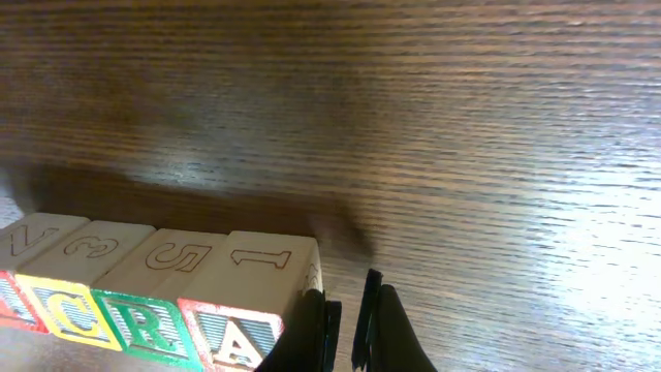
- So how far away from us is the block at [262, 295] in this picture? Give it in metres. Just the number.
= 0.085
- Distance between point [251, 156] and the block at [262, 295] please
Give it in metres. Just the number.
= 0.038
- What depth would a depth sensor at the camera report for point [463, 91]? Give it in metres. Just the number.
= 0.075
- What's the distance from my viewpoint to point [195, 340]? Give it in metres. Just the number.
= 0.093
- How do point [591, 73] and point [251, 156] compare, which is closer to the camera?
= point [591, 73]
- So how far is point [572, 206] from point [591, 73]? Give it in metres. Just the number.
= 0.031
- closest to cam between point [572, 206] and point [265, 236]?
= point [572, 206]
